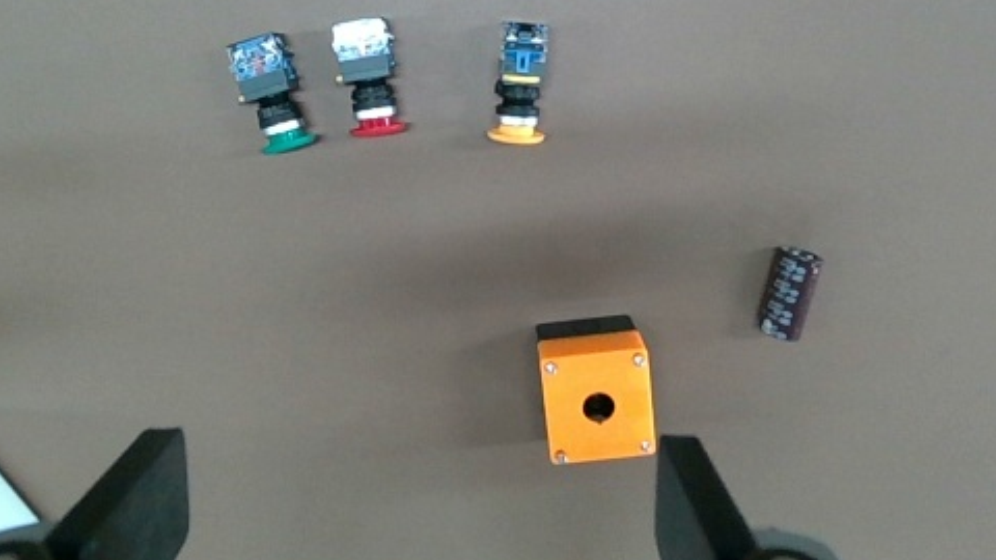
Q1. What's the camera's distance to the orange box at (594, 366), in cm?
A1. 53.6

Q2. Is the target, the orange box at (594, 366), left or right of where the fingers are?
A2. right

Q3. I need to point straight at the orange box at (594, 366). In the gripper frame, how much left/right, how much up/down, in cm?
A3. 8.9 to the right; 11.8 down

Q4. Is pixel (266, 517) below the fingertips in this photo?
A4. yes

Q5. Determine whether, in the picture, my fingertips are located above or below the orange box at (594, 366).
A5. below

